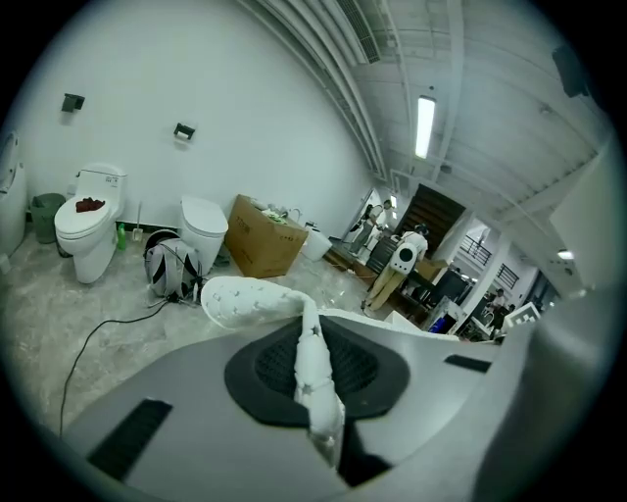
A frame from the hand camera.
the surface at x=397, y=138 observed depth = 223.2 centimeters.
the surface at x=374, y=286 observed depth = 221.3 centimeters.
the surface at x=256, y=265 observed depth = 137.2 centimeters.
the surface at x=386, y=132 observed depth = 224.8 centimeters.
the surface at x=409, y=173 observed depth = 282.7 centimeters.
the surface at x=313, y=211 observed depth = 290.4 centimeters.
